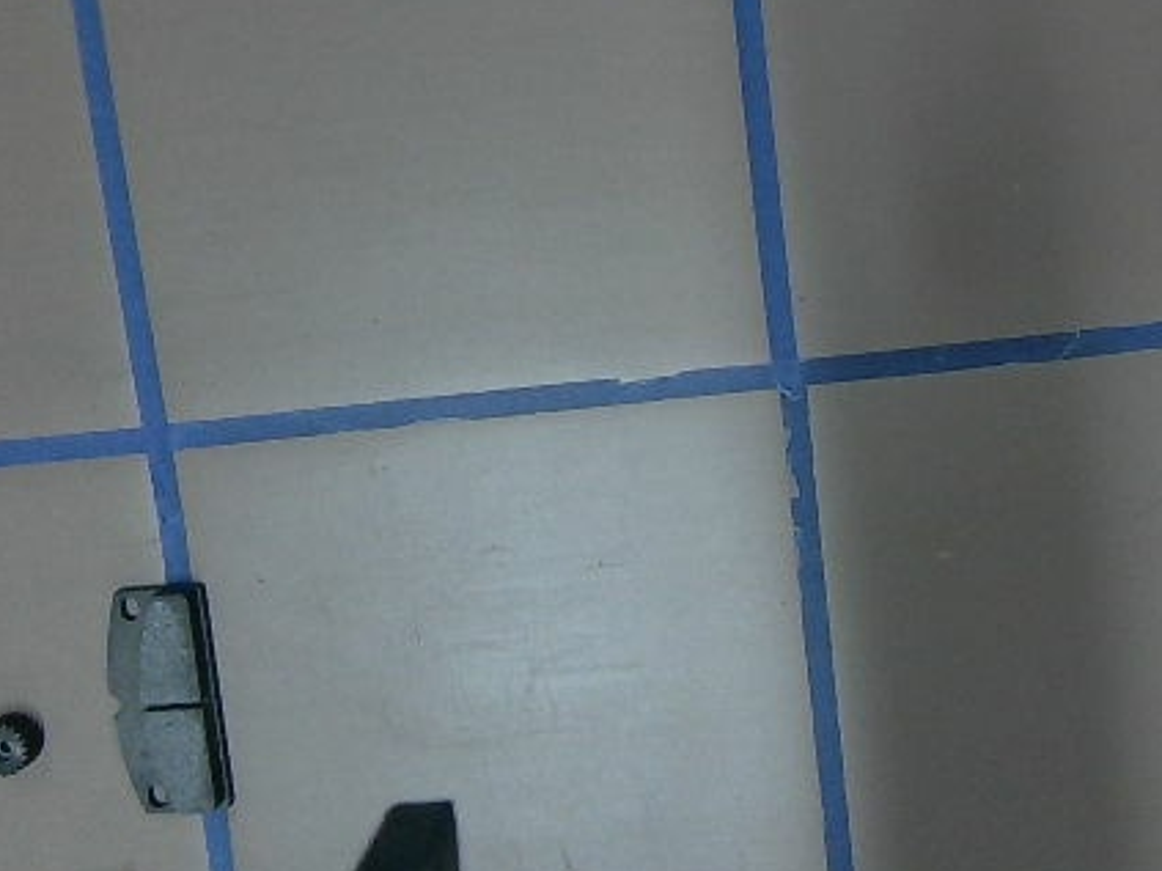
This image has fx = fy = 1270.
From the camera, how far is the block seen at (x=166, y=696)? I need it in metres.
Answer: I'd say 0.481 m.
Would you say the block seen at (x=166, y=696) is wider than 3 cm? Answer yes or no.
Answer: Yes.
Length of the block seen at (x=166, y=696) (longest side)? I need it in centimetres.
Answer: Estimated 8.9 cm.
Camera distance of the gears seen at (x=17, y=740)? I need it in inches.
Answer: Approximately 19.2 in.
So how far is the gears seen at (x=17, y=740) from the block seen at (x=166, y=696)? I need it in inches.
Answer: That's roughly 2.5 in.
